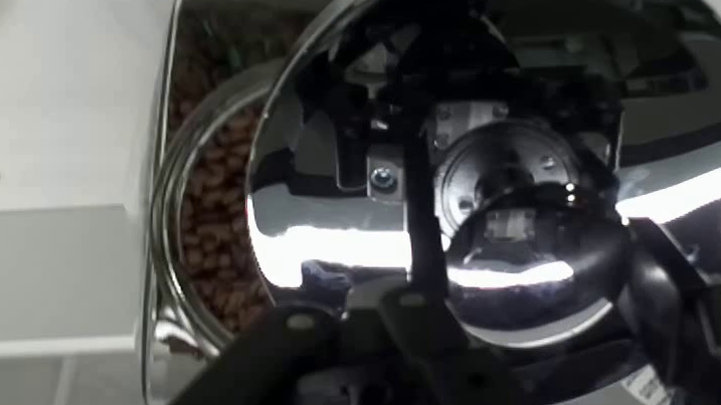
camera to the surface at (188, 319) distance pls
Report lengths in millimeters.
296mm
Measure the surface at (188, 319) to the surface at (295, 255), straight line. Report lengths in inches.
4.9in
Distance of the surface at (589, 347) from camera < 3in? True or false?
false
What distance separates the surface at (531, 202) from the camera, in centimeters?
16.3cm
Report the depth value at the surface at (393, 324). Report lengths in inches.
4.7in
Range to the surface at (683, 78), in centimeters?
16.6cm
